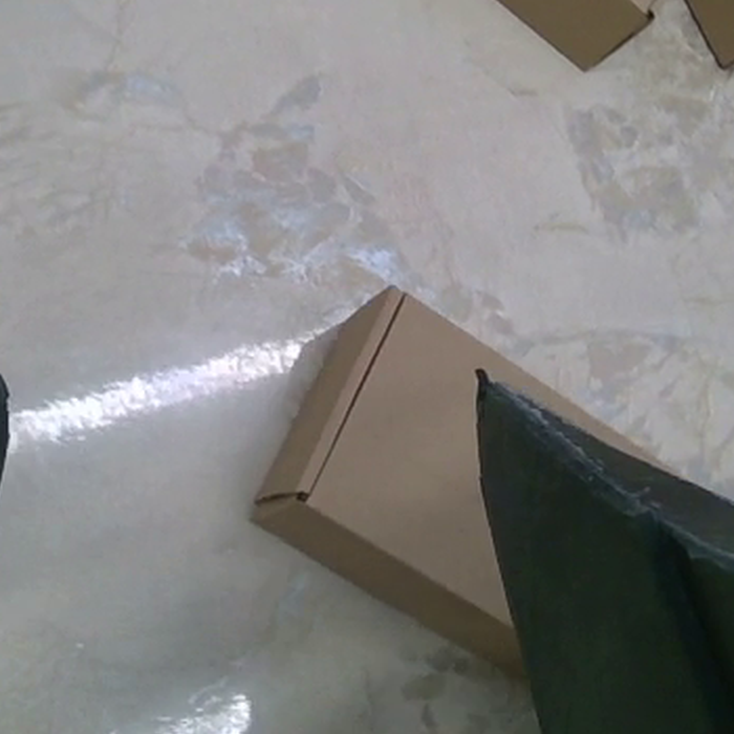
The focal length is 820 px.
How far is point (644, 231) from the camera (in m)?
0.443
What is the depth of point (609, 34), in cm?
44.5
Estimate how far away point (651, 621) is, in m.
0.079
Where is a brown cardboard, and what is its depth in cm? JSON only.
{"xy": [370, 487], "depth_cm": 28.9}
